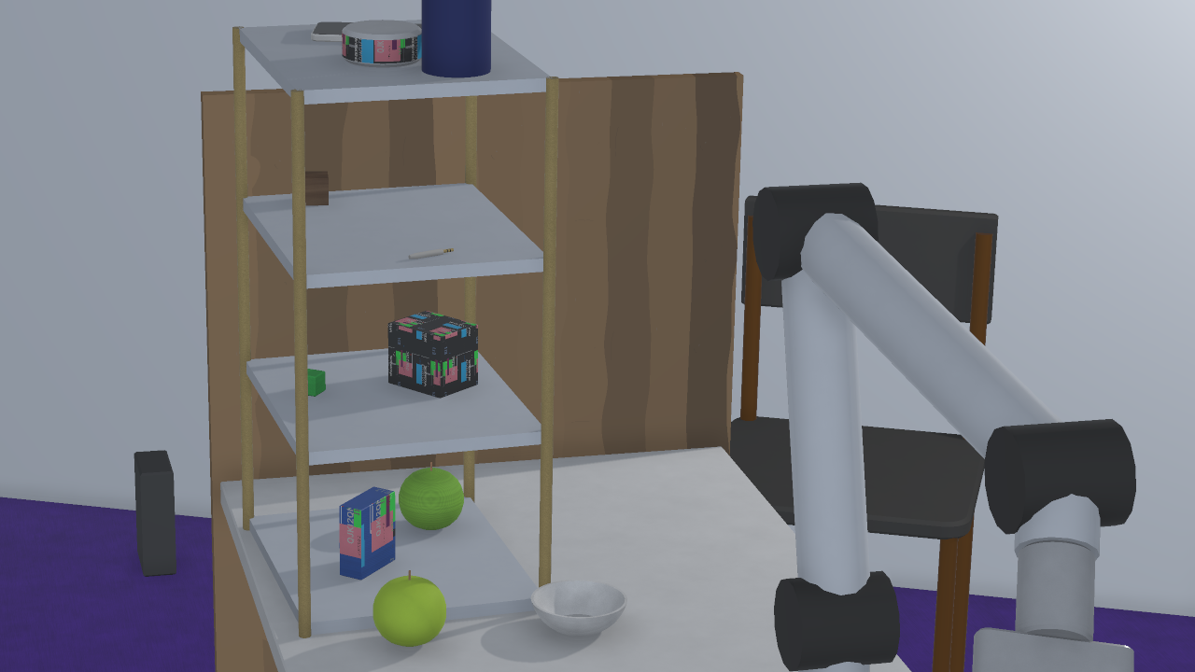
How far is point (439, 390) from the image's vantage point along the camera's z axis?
3099mm

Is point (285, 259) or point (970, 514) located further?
point (970, 514)

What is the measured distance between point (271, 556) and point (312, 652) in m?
0.237

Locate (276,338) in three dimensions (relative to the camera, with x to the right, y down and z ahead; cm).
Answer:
(-39.0, 0.3, 338.6)

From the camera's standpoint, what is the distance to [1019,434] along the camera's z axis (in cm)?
232.5

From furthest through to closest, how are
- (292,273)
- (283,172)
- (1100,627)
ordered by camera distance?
(1100,627) > (283,172) > (292,273)

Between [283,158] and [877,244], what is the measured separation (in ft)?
3.071

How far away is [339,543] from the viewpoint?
3204 millimetres

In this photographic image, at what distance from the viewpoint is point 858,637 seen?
8.820ft

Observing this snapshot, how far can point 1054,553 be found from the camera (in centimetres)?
229.4

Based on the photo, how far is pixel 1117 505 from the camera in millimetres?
2331

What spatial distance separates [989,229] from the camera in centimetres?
458.5

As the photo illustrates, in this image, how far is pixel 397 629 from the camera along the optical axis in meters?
2.937

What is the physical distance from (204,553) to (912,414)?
1377 millimetres

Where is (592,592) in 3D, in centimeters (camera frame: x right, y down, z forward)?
(-0.6, 28.2, 306.2)

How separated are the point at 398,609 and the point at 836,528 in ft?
1.680

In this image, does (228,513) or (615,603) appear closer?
(615,603)

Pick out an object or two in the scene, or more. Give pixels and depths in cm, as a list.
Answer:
- can (382, 43): 290.6 cm
- box (433, 354): 309.2 cm
